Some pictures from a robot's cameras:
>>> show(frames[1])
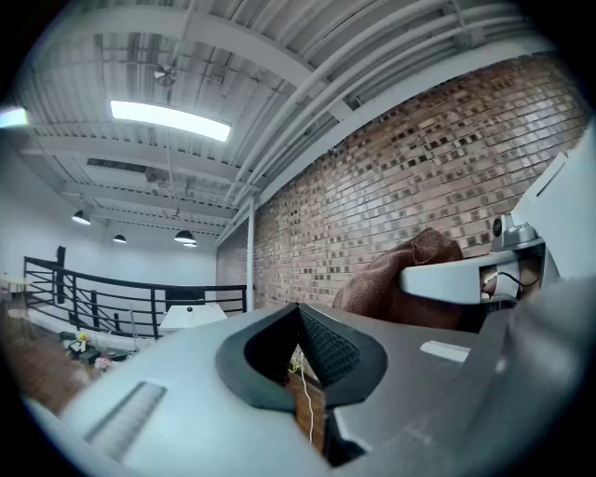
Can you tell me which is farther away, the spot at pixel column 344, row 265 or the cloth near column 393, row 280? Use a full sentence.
Between the spot at pixel column 344, row 265 and the cloth near column 393, row 280, the one lying at greater depth is the spot at pixel column 344, row 265.
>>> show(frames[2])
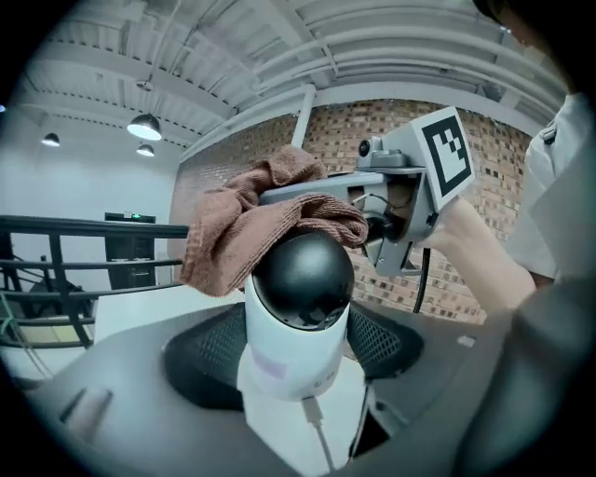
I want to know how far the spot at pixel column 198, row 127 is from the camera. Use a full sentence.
The spot at pixel column 198, row 127 has a depth from the camera of 260 centimeters.
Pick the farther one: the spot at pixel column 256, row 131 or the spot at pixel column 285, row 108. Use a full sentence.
Out of the spot at pixel column 256, row 131 and the spot at pixel column 285, row 108, the one further from the camera is the spot at pixel column 256, row 131.
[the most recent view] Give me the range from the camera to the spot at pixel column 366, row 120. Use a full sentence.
Measured from the camera, the spot at pixel column 366, row 120 is 91 centimeters away.
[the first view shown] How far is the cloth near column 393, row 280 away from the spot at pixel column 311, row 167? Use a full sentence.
The Euclidean distance from the cloth near column 393, row 280 to the spot at pixel column 311, row 167 measures 156 centimeters.
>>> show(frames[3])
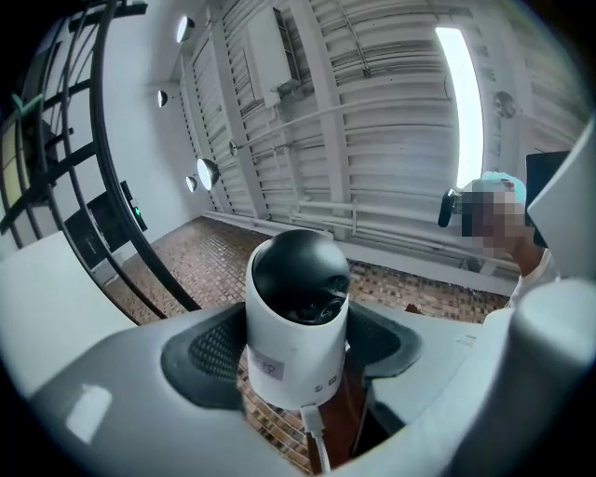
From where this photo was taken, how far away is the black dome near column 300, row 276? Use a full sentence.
From the lens, the black dome near column 300, row 276 is about 6 centimeters away.
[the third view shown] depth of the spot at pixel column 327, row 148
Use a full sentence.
Seen from the camera, the spot at pixel column 327, row 148 lies at a depth of 136 centimeters.
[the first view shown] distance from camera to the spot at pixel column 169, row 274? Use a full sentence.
The scene depth at the spot at pixel column 169, row 274 is 471 centimeters.
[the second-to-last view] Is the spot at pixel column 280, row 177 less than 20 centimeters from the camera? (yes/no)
Yes.
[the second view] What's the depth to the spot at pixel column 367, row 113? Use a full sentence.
The range from the camera to the spot at pixel column 367, row 113 is 89 centimeters.
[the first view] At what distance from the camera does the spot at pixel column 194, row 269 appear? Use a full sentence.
The spot at pixel column 194, row 269 sits 543 centimeters from the camera.
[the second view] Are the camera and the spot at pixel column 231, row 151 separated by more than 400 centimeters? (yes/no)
No.
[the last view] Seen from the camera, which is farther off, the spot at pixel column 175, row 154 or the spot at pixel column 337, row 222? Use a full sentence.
Of the pair the spot at pixel column 175, row 154 and the spot at pixel column 337, row 222, the one farther out is the spot at pixel column 175, row 154.
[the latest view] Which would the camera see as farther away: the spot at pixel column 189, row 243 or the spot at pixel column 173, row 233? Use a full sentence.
Ranking the spot at pixel column 189, row 243 and the spot at pixel column 173, row 233 by depth, the farther comes out as the spot at pixel column 173, row 233.
